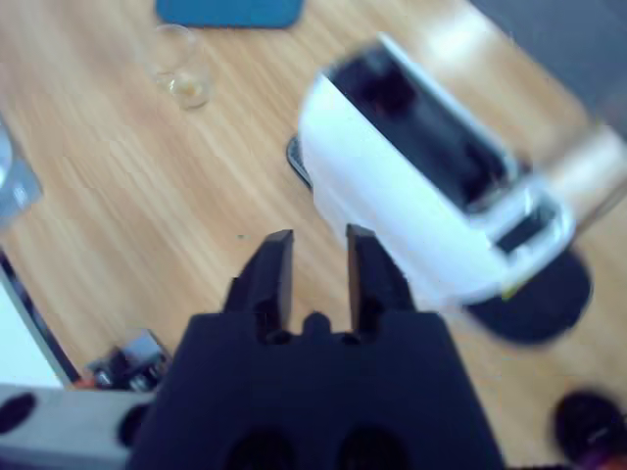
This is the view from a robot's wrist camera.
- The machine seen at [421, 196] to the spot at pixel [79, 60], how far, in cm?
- Around 58.5 centimeters.
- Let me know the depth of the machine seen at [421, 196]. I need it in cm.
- Around 19.2 centimeters.
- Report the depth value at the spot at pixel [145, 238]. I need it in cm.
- Around 40.4 centimeters.
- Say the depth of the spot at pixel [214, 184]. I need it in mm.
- Around 416 millimeters.
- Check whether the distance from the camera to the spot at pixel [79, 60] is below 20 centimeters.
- No.
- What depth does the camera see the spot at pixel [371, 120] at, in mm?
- Around 195 millimeters.
